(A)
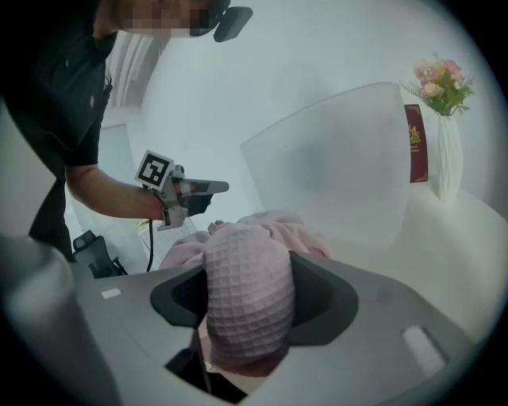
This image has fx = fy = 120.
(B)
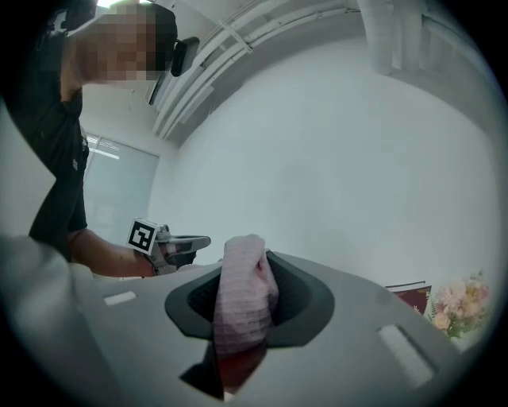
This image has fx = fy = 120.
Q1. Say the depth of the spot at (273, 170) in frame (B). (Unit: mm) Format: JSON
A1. {"value_mm": 580}

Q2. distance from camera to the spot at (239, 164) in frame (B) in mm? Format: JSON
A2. {"value_mm": 744}

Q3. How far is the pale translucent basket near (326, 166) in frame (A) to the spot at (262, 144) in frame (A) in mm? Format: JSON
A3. {"value_mm": 312}

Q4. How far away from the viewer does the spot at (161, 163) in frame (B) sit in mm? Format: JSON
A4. {"value_mm": 1702}

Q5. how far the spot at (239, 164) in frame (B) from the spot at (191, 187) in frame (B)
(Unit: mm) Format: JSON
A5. {"value_mm": 678}

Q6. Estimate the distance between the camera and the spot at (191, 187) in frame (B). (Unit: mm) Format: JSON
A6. {"value_mm": 1139}

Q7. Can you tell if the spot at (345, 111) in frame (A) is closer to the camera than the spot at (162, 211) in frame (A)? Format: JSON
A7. {"value": false}

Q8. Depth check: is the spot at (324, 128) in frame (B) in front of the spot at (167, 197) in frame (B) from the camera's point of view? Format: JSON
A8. {"value": true}

